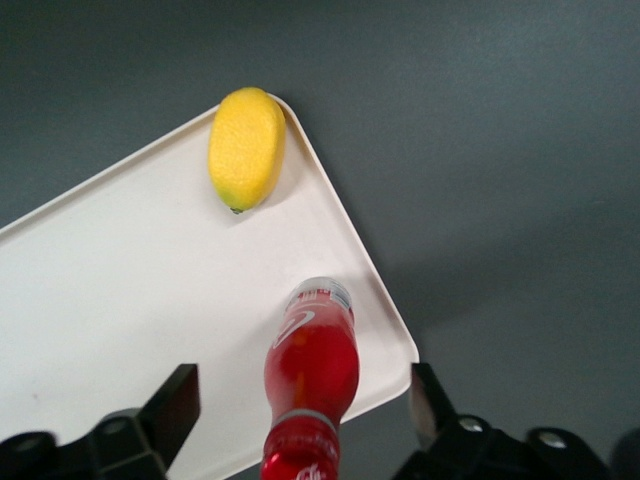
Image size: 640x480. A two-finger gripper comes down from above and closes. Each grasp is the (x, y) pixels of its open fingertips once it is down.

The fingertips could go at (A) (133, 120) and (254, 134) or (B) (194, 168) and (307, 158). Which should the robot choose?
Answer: B

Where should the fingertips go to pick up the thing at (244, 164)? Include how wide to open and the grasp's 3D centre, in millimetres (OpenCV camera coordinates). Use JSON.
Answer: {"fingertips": [[202, 147], [300, 161]], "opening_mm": 69, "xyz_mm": [-51, -60, 271]}

